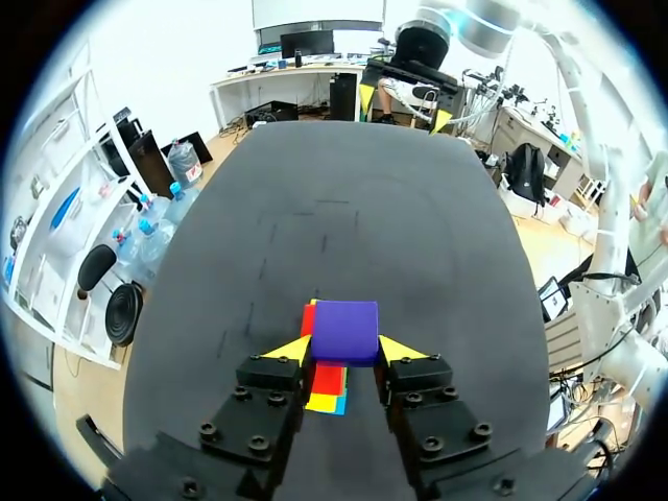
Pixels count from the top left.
I'm curious how wide the purple cube is. [centimeters] Leave out the unit.
3.0
Tell me the distance between the camera and the purple cube. [centimeters] Leave out the unit.
10.0
